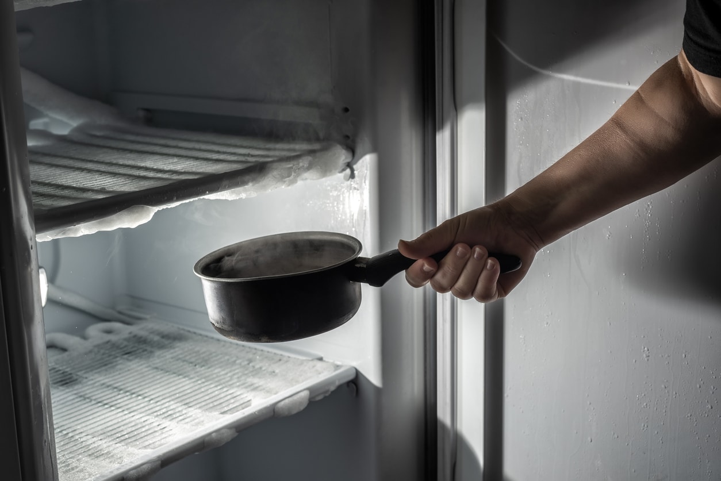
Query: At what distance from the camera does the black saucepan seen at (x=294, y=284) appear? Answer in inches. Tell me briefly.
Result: The depth is 38.4 inches.
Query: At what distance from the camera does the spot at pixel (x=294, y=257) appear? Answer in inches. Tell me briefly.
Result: The depth is 43.7 inches.
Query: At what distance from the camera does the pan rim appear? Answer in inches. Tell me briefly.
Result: The depth is 43.5 inches.
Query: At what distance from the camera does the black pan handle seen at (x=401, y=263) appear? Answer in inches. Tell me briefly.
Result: The depth is 39.5 inches.
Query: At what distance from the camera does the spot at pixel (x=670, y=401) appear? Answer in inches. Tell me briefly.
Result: The depth is 41.3 inches.
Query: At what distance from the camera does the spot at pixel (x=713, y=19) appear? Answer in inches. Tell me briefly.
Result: The depth is 34.8 inches.
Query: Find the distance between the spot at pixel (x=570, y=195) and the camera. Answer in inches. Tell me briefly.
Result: Close to 41.1 inches.
